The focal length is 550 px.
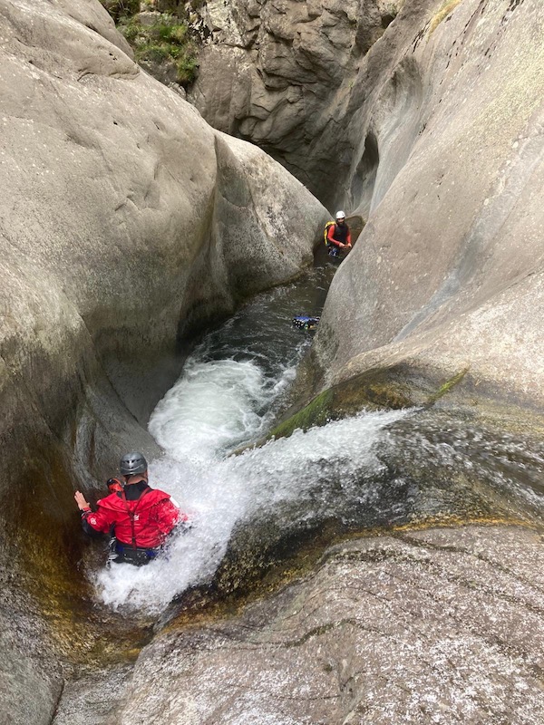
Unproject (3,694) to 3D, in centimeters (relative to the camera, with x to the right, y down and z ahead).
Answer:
(-158, 196, 325)

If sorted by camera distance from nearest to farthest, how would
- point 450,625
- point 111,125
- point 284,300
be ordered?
1. point 450,625
2. point 111,125
3. point 284,300

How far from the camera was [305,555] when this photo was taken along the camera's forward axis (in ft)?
11.9

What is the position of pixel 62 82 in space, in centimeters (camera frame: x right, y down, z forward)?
(-257, -342, 675)

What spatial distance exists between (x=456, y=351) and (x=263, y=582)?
289 centimetres

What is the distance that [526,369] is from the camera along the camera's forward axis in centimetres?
486

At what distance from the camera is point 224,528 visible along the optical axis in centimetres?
445

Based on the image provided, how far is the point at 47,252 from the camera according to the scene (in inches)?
223

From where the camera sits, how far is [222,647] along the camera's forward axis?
3.29m

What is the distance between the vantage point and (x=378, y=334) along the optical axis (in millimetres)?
7348

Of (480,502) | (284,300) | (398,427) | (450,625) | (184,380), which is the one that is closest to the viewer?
(450,625)

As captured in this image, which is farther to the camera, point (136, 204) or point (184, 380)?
point (184, 380)

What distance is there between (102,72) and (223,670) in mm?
7400

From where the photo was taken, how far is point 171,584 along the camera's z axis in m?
4.39

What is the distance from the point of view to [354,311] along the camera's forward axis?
8.12m

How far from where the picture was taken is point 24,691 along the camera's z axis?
11.1 ft

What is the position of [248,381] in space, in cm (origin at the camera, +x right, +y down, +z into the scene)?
(-38, 30, 897)

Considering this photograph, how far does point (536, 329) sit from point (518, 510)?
208cm

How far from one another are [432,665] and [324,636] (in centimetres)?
60

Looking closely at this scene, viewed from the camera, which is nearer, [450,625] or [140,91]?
[450,625]

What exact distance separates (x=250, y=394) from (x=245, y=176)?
17.1 feet

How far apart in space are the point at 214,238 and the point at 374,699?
28.7ft

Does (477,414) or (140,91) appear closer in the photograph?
(477,414)
